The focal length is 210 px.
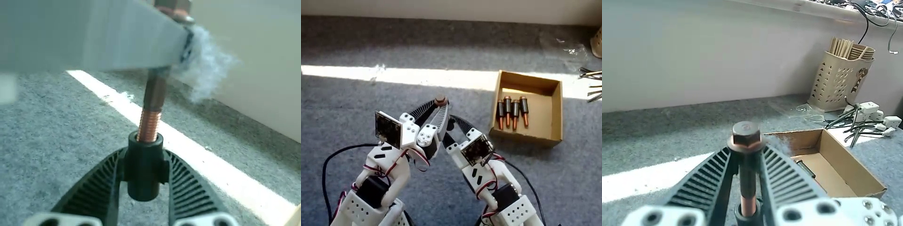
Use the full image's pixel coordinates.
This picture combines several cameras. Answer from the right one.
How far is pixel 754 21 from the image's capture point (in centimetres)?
48.1

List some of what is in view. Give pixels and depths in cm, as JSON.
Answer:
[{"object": "beige slotted holder", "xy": [842, 75], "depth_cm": 57.2}, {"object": "copper bolt", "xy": [744, 141], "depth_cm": 11.4}]

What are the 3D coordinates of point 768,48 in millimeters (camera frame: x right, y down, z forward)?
(40, -164, 538)

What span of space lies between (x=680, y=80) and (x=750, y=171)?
0.400 meters

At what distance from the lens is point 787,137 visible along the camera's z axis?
15.89 inches

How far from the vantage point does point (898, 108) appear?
1.097 metres

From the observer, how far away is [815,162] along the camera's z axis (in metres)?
0.409

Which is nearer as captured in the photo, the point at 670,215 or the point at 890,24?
the point at 670,215

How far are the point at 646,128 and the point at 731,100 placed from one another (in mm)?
228

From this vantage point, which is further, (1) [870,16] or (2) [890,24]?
(2) [890,24]

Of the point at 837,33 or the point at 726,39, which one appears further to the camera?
the point at 837,33

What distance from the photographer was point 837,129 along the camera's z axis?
21.22 inches

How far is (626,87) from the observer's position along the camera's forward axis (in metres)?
0.425

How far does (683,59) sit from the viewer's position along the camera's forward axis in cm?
44.9

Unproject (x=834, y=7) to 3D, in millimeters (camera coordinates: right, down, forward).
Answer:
(209, -269, 545)

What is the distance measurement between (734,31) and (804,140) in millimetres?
280

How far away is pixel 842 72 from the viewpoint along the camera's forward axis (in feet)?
1.859

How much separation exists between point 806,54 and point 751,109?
23.6 cm
